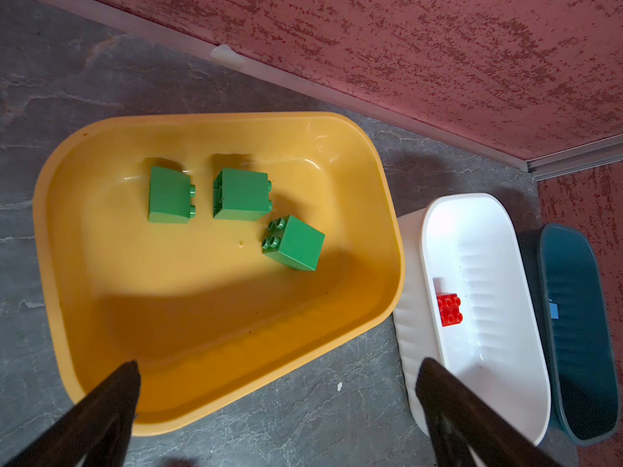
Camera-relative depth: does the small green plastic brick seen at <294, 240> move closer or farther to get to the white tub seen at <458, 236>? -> Farther.
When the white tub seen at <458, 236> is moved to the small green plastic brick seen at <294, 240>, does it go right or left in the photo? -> Left.
